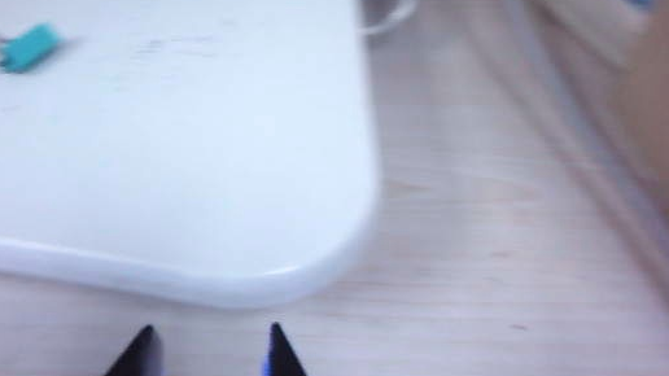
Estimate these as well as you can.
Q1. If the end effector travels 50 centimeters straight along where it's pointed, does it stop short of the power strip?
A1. No.

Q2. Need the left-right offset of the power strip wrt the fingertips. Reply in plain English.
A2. For the power strip: 19.2 centimeters right.

